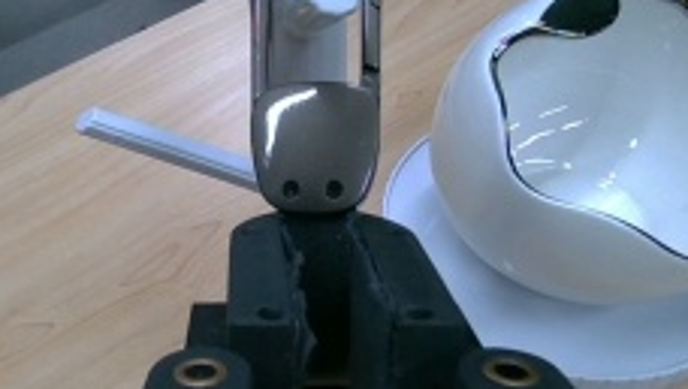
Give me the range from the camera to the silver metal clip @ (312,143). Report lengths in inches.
The camera is 4.4 in from the silver metal clip @ (312,143).

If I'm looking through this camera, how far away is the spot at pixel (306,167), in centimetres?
I'd say 11.2 cm.

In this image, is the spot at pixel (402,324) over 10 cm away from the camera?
no

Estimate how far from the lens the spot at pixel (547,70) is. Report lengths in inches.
I'd say 12.3 in.

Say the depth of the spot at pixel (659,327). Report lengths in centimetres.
About 29.0 cm from the camera.

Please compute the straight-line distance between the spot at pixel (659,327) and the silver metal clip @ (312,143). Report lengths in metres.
Approximately 0.233 m.

